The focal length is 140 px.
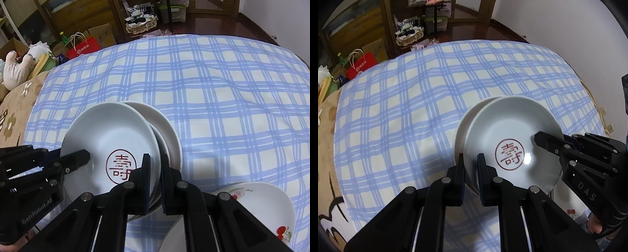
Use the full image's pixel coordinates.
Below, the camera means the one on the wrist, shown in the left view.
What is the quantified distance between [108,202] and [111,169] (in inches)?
3.62

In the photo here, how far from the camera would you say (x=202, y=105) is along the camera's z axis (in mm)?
203

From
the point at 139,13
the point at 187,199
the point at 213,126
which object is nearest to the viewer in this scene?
the point at 187,199

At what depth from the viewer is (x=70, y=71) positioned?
0.33 metres

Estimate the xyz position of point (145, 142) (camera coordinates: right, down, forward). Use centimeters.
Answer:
(-1.0, 1.6, 13.6)

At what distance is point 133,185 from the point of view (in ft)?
0.25

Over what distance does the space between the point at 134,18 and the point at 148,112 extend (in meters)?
1.16

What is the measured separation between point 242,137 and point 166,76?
0.17 m

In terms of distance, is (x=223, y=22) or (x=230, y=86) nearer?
(x=230, y=86)

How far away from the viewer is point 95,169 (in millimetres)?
150

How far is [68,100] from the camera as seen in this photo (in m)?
0.28

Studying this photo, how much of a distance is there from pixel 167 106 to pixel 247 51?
25.5 cm

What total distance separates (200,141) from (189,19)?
5.524 ft

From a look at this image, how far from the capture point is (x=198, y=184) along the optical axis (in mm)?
160

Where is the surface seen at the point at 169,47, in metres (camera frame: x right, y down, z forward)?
(0.036, -0.183, 0.282)

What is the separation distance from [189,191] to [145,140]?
2.93 inches

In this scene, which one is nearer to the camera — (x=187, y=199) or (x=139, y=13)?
(x=187, y=199)

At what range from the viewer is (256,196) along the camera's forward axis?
0.380ft

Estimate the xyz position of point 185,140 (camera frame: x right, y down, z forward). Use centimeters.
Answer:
(4.2, 2.0, 18.4)

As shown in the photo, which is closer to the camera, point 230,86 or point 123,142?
point 123,142

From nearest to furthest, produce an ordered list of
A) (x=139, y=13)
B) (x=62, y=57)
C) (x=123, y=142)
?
(x=123, y=142)
(x=62, y=57)
(x=139, y=13)

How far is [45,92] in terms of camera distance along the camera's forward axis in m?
0.30

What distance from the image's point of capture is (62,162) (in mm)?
110
